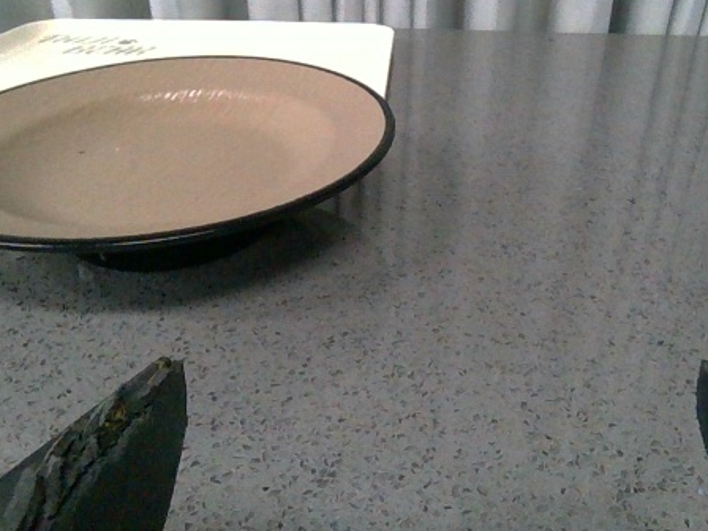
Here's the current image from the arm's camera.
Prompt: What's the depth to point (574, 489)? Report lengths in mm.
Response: About 182 mm.

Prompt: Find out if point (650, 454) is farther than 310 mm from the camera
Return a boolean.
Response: False

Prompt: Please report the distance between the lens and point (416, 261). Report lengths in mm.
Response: About 287 mm.

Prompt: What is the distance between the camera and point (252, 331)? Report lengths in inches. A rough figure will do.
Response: Close to 10 in.

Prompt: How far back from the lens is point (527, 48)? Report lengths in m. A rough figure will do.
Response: Roughly 0.63 m from the viewpoint.

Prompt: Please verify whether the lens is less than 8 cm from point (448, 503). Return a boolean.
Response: False

